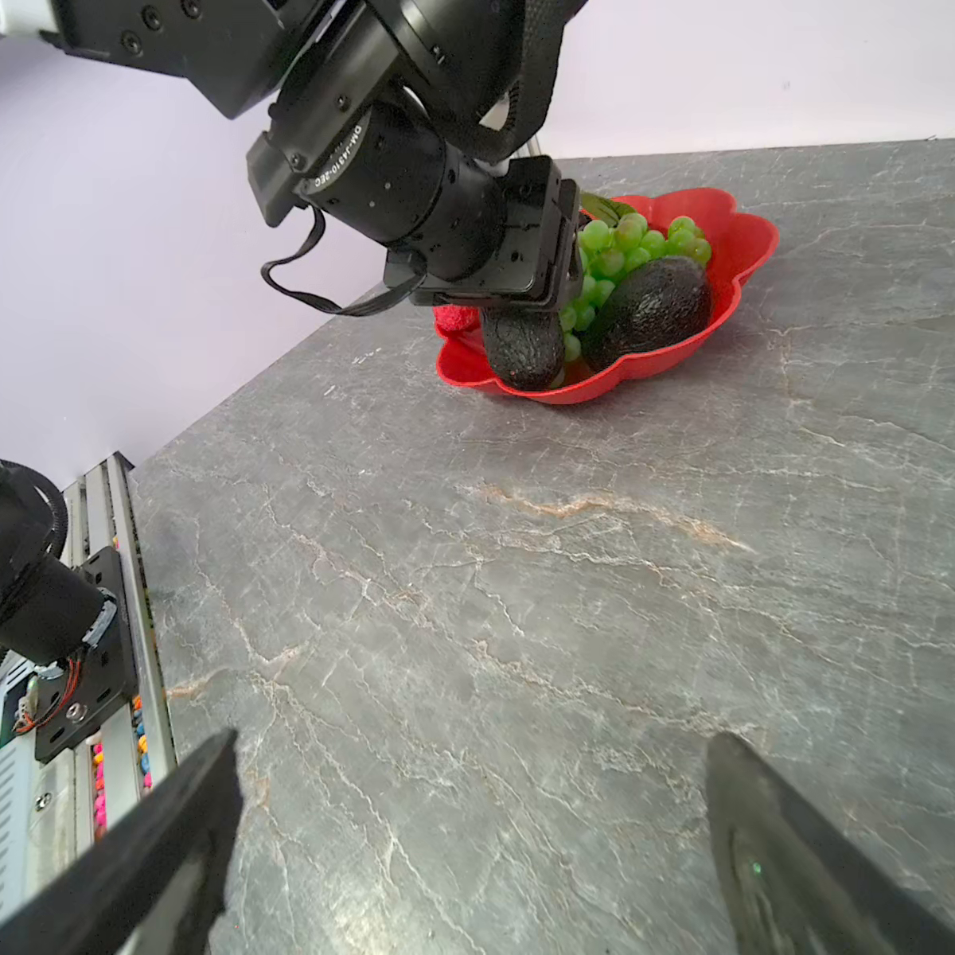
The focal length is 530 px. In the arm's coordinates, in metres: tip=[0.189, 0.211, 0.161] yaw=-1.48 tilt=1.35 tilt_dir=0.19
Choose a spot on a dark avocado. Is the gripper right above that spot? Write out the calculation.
Dark avocado: pixel (655, 309)
Going straight down, the gripper lands at: (631, 941)
Gap right in the picture ~ 0.093 m
Gap up in the picture ~ 0.280 m
Picture right, in the arm's axes = (cos(yaw), sin(yaw)) = (cos(-1.48), sin(-1.48)) = (0.091, -0.996)
Picture up, in the arm's axes = (-sin(yaw), cos(yaw)) = (0.996, 0.091)
Move = gap right * picture right + gap up * picture up = 0.093 * (0.091, -0.996) + 0.280 * (0.996, 0.091) = (0.287, -0.067) m
New position = tip + move = (0.189, 0.211) + (0.287, -0.067) = (0.476, 0.144) m
Distance to move = sqrt(0.287**2 + (-0.067)**2) = 0.295 m
Lined up (within 0.02 m)? 0.295 >= 0.02, so no
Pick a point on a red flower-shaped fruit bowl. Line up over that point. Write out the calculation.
Red flower-shaped fruit bowl: pixel (745, 236)
Going straight down, the gripper lands at: (631, 941)
Gap right in the picture ~ 0.169 m
Gap up in the picture ~ 0.337 m
Picture right, in the arm's axes = (cos(yaw), sin(yaw)) = (cos(-1.48), sin(-1.48)) = (0.091, -0.996)
Picture up, in the arm's axes = (-sin(yaw), cos(yaw)) = (0.996, 0.091)
Move = gap right * picture right + gap up * picture up = 0.169 * (0.091, -0.996) + 0.337 * (0.996, 0.091) = (0.351, -0.138) m
New position = tip + move = (0.189, 0.211) + (0.351, -0.138) = (0.540, 0.073) m
Distance to move = sqrt(0.351**2 + (-0.138)**2) = 0.377 m
Lined up already (within 0.02 m)? 0.377 >= 0.02, so no
